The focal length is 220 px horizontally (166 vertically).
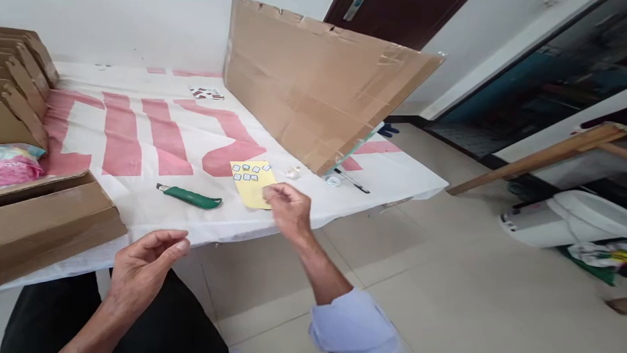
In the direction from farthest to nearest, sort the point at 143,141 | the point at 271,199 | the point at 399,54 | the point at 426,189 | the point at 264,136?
the point at 426,189
the point at 264,136
the point at 143,141
the point at 399,54
the point at 271,199

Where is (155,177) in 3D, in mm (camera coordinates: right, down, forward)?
(-372, 7, 435)

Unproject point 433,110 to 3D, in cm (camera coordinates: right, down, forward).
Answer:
(115.6, -91.0, 270.7)

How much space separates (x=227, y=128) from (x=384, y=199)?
1.897 ft

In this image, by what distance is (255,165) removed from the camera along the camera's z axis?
0.616m

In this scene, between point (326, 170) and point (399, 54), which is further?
point (326, 170)

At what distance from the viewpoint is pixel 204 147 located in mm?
577

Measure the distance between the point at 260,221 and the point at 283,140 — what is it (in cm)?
36.9

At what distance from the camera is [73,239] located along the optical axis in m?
0.234

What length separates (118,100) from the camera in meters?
0.565

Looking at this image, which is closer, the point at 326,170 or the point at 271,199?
the point at 271,199

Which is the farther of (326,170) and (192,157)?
(326,170)

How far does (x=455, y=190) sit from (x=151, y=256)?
6.884 ft

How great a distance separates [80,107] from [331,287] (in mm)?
897

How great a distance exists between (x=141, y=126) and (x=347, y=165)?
0.700m

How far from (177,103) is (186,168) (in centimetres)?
42.9

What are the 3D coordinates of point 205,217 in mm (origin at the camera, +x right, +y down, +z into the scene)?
(-228, 122, 431)

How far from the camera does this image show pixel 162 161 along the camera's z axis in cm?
47.7

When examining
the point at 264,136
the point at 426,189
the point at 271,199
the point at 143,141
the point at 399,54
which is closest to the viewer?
the point at 271,199

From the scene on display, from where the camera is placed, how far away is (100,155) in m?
0.403

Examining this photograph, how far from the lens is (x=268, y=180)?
59.8cm

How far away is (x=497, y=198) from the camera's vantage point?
2.214 meters

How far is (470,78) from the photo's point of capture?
2.461 metres
